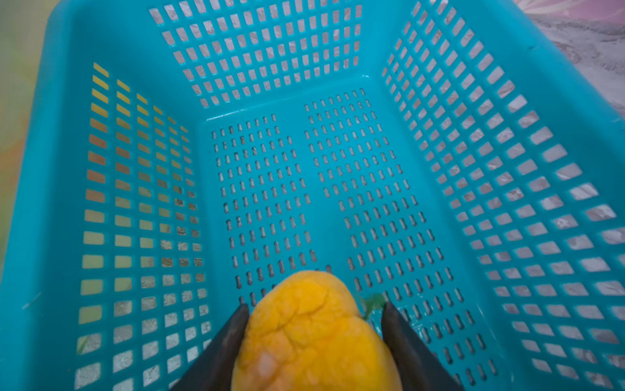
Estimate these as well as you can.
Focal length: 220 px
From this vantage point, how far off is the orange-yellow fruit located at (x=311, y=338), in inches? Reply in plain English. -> From the lens, the orange-yellow fruit located at (x=311, y=338) is about 2.8 inches away.
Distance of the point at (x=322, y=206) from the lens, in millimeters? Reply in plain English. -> The point at (x=322, y=206) sits 195 millimeters from the camera.
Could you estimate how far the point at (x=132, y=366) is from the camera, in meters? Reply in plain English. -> Measured from the camera, the point at (x=132, y=366) is 0.104 meters away.
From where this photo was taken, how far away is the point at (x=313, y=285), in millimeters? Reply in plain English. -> From the lens, the point at (x=313, y=285) is about 85 millimeters away.
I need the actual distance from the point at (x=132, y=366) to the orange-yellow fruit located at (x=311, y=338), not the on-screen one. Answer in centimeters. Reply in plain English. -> Measured point to point, the point at (x=132, y=366) and the orange-yellow fruit located at (x=311, y=338) are 9.7 centimeters apart.
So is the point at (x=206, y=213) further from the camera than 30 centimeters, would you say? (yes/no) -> No
